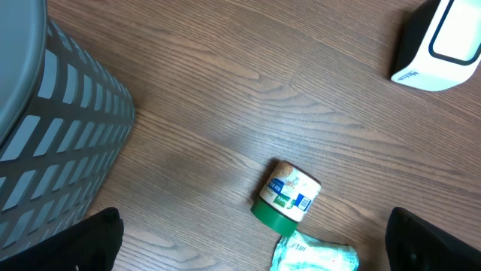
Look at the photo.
Along the approach vector, what's the offset from the TCP to the grey basket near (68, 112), in centimeters? Round it. Answer in JSON.
Answer: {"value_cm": 7}
am i left of the grey basket
Answer in JSON.
Answer: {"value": false}
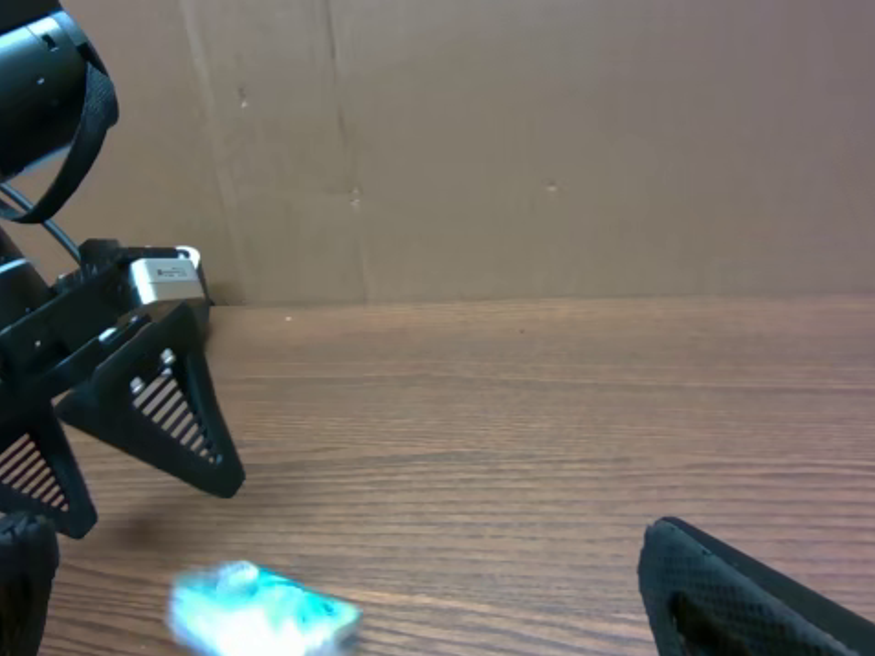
Along the approach vector, what's the offset from the TCP to the pale green packet, in centimeters? Round it. Answer in JSON.
Answer: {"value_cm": 12}
am i left of the pale green packet
Answer in JSON.
Answer: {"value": false}
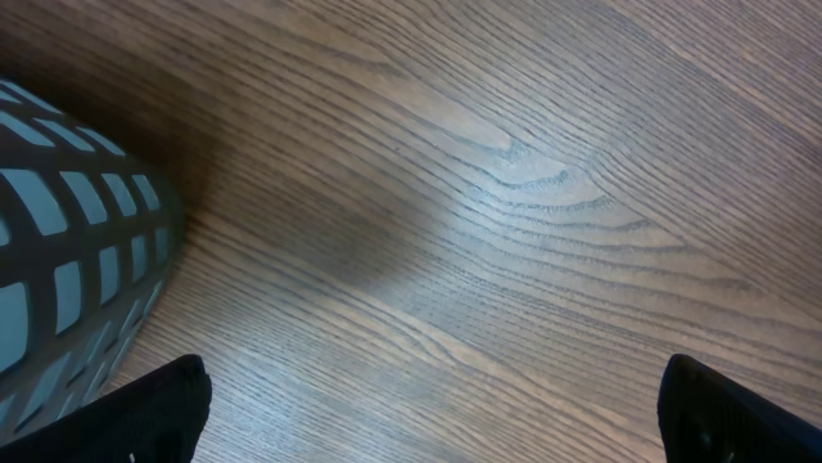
Along the approach vector, what's the offset from the TCP to the grey basket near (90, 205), in centimeters? Round it. Answer in JSON.
Answer: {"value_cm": 6}
am i left of the grey basket
Answer in JSON.
Answer: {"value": false}
